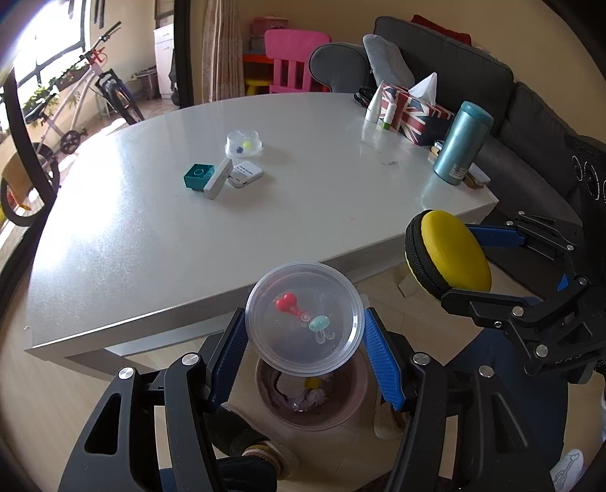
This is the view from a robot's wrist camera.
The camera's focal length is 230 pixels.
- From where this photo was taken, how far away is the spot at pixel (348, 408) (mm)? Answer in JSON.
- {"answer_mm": 370}
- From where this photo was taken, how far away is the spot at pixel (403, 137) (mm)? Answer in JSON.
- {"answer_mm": 453}
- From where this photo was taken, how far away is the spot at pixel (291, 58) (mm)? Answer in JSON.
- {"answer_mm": 896}
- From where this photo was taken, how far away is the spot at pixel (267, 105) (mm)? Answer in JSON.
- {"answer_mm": 471}
